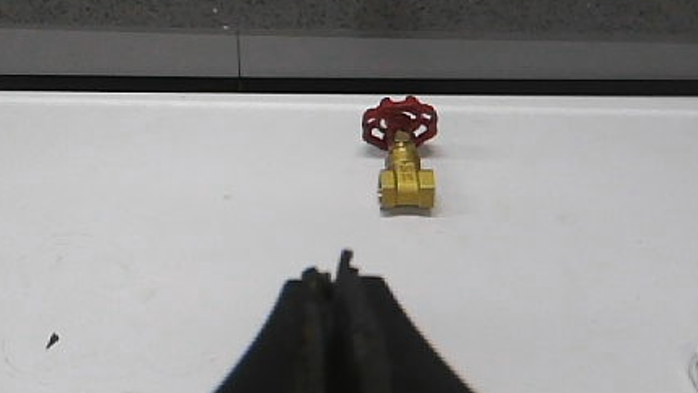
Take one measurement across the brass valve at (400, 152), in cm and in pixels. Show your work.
Actual span ≈ 7.2 cm
Edges: (400, 101), (400, 207)
Apparent span = 207 - 101 = 106 px
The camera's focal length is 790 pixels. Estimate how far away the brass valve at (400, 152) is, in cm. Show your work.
Depth = focal length · actual span / apparent span = 790 · 7.2 / 106 = 53.7 cm
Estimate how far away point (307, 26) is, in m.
0.564
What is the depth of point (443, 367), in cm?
9.2
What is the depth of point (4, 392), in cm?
39.7
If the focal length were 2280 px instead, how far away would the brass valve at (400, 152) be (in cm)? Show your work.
Depth = focal length · actual span / apparent span = 2280 · 7.2 / 106 = 154.9 cm
